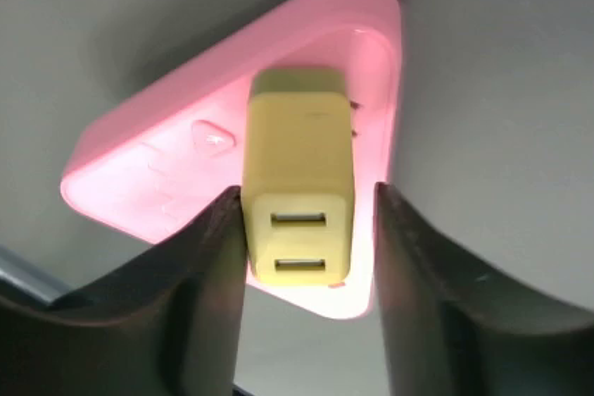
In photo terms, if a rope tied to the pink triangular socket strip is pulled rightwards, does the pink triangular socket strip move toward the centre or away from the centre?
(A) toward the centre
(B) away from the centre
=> A
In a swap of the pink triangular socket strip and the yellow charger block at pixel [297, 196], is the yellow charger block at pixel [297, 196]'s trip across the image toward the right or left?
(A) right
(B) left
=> B
